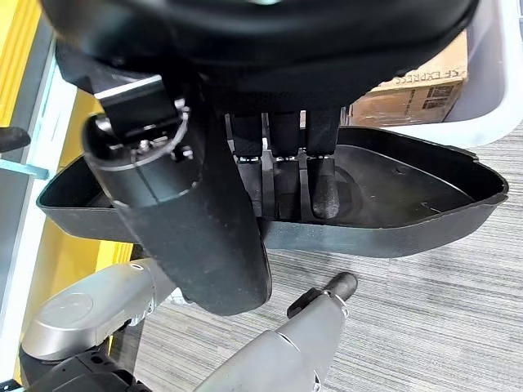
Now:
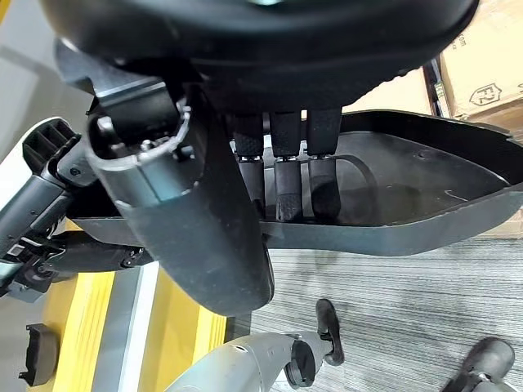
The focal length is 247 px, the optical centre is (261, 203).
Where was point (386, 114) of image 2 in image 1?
moved
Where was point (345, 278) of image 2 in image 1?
hidden
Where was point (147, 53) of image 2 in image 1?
on the gripper
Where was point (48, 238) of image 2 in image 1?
out of view
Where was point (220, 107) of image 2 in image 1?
on the gripper
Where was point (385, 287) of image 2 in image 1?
hidden
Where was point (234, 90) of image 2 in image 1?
on the gripper
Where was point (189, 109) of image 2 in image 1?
on the gripper
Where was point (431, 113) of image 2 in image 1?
hidden
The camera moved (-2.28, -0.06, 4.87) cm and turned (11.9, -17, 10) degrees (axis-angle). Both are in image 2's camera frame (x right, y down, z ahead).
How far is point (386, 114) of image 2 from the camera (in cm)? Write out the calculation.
Same point in image 1: it moved, so can't triangulate
Estimated depth ~ 19.9 cm
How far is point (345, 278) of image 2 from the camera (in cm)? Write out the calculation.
Same point in image 1: hidden, so can't triangulate
Estimated depth ~ 76.4 cm
